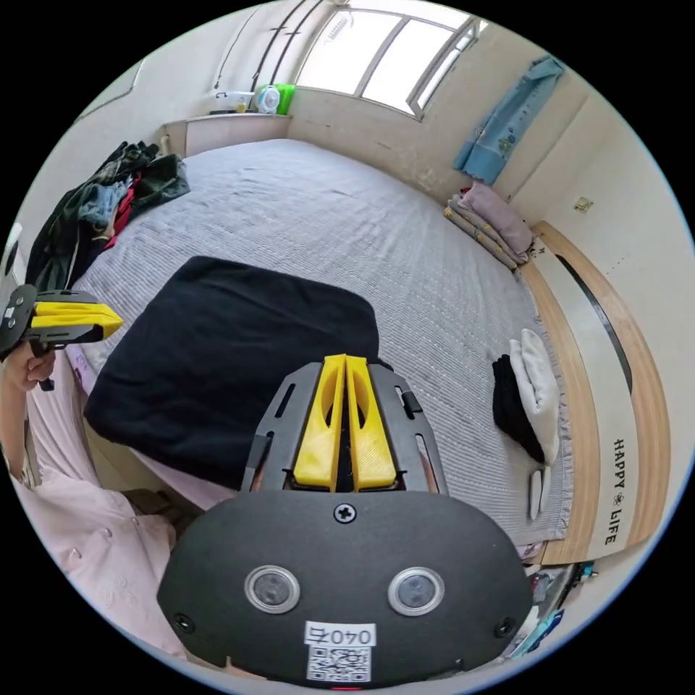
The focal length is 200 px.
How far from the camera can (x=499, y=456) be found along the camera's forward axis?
397 mm

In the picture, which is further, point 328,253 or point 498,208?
point 498,208

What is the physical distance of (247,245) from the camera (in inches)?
16.92

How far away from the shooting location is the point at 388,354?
0.419 metres

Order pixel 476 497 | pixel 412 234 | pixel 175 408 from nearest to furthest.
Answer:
pixel 175 408 < pixel 476 497 < pixel 412 234

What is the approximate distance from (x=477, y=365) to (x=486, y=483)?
318mm

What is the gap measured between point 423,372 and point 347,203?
0.776 meters

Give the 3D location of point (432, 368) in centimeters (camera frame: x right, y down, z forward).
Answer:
(18.9, 3.0, 44.6)

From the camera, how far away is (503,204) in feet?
3.397

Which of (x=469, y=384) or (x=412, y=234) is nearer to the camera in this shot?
(x=469, y=384)

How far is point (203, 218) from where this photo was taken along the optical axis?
428 millimetres

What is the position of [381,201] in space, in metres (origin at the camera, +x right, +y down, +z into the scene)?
(0.162, -0.814, 0.894)

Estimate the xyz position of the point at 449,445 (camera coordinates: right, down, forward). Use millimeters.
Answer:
(204, 185, 365)

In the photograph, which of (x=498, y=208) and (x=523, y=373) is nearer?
(x=523, y=373)

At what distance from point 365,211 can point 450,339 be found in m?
0.654

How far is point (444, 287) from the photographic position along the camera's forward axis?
653 mm

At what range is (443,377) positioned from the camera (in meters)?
0.445

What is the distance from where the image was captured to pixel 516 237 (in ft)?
3.498

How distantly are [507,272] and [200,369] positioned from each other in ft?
5.759

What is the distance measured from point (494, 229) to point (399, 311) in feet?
4.674

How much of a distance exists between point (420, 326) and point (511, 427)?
14.70 inches

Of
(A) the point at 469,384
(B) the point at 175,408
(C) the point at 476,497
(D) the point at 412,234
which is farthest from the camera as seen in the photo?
(D) the point at 412,234

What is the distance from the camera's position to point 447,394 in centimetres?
42.4
